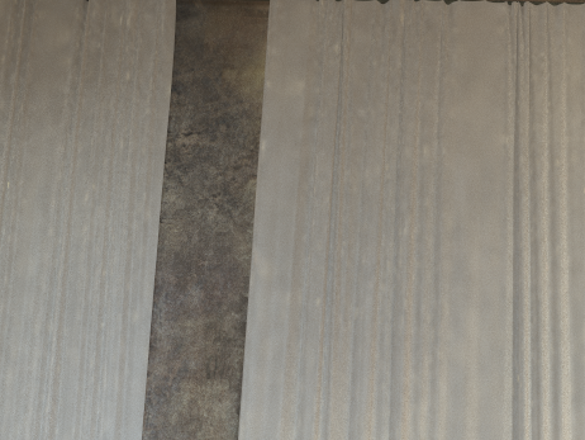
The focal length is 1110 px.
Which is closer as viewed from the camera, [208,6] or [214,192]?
[214,192]

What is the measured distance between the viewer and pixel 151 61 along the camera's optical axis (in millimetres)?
12000

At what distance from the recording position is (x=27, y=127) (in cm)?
1166

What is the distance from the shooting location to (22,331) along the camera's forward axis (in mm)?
10657

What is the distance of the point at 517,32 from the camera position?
12.2 m

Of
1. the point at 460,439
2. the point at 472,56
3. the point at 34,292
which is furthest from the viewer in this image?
the point at 472,56

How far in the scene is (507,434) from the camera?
10249mm

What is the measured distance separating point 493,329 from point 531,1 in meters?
3.68

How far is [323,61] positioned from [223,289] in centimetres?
263

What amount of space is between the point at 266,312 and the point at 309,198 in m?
1.30

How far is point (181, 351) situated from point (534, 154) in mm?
4014

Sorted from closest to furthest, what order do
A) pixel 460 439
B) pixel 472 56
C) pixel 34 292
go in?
1. pixel 460 439
2. pixel 34 292
3. pixel 472 56

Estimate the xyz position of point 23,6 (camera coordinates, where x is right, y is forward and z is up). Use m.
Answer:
(-2.86, 12.33, 2.21)

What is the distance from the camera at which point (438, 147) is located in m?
11.6

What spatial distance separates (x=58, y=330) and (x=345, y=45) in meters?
4.16

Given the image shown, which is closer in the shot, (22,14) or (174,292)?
(174,292)

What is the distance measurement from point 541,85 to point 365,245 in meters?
2.49

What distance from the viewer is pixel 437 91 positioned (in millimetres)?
11861

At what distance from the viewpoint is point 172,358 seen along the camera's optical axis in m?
10.7

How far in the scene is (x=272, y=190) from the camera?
11339 millimetres

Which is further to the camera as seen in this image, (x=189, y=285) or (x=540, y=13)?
(x=540, y=13)

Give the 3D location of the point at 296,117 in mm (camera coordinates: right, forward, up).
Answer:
(37, 11699, 1006)

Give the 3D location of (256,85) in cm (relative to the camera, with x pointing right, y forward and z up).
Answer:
(-38, 1207, 136)
